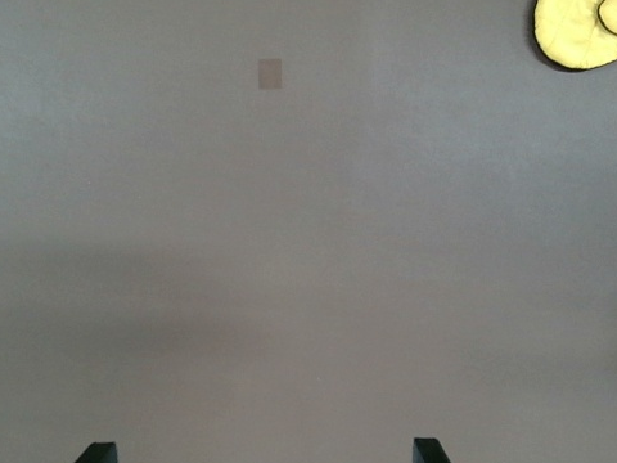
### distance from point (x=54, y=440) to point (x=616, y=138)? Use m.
0.70 metres

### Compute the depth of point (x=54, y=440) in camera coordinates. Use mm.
556 millimetres

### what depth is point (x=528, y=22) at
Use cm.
52 centimetres

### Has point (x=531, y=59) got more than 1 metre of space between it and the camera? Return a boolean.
False

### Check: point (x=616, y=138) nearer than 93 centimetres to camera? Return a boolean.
True

